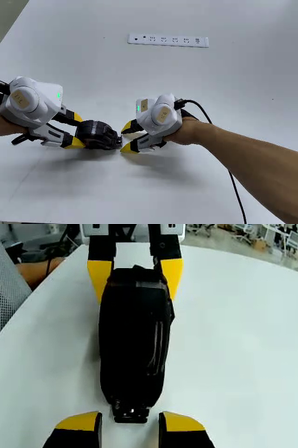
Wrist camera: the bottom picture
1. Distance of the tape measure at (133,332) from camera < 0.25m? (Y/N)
Y
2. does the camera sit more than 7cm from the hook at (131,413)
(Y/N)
Y
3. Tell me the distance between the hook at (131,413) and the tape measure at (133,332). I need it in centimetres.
6.1cm
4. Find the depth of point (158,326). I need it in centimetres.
11.2cm
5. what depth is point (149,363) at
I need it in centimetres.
11.7cm
